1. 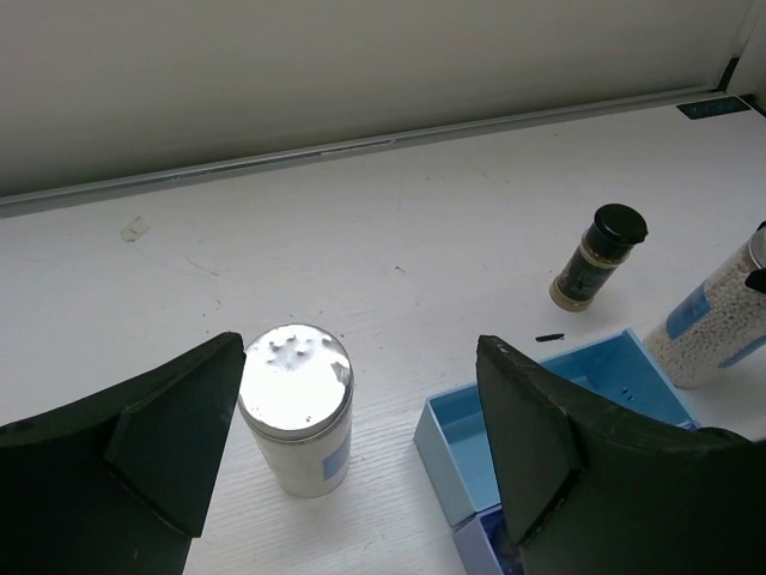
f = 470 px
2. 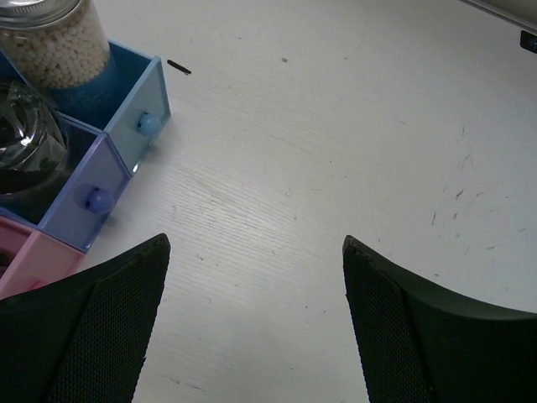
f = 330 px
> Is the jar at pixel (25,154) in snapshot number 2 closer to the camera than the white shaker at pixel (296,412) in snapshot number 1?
yes
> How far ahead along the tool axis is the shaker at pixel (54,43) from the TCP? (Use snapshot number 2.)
97 millimeters
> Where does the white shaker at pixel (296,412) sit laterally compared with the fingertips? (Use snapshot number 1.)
left by 31 millimeters
